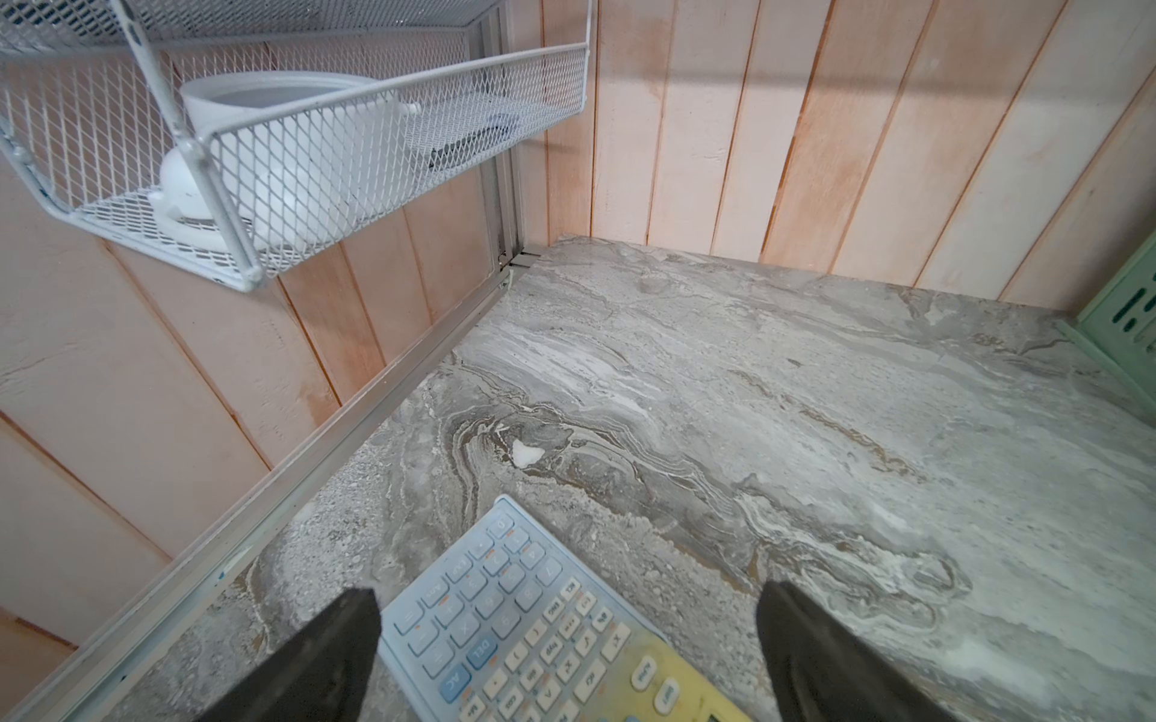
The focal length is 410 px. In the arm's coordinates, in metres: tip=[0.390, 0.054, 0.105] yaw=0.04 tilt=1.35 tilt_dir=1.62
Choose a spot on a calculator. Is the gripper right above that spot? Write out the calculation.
Calculator: at (537, 630)
Spot straight below the gripper: (571, 702)
Offset right in the image ≈ -0.014 m
Offset up in the image ≈ 0.022 m
Image right, in the arm's axes = (cos(yaw), sin(yaw)) = (cos(0.04), sin(0.04)) = (0.999, 0.040)
Image up, in the arm's axes = (-sin(yaw), cos(yaw)) = (-0.040, 0.999)
Move = offset right × image right + offset up × image up = -0.014 × (0.999, 0.040) + 0.022 × (-0.040, 0.999) = (-0.015, 0.021) m
Goal = tip + move = (0.390, 0.054) + (-0.015, 0.021) = (0.375, 0.075) m
Length of the move = √((-0.015)² + 0.021²) = 0.026 m
Lined up (within 0.02 m)? 0.026 ≥ 0.02, so no
